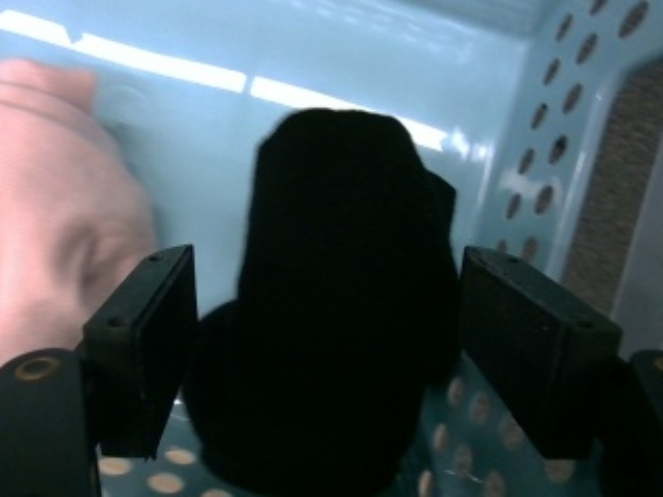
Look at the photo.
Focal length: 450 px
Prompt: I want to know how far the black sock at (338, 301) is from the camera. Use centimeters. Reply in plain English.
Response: From where the picture was taken, the black sock at (338, 301) is about 12.1 cm away.

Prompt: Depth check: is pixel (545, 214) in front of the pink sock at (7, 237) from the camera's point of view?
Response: nope

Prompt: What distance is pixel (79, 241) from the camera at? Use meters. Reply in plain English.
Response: From the viewpoint of this photo, pixel (79, 241) is 0.114 m away.

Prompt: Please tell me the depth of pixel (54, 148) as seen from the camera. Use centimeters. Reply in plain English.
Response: The distance between the lens and pixel (54, 148) is 11.5 cm.

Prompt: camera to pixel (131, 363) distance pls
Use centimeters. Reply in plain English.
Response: Pixel (131, 363) is at a depth of 6.4 cm.

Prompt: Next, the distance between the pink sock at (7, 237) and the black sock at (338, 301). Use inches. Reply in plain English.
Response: The actual distance between the pink sock at (7, 237) and the black sock at (338, 301) is close to 3.4 in.

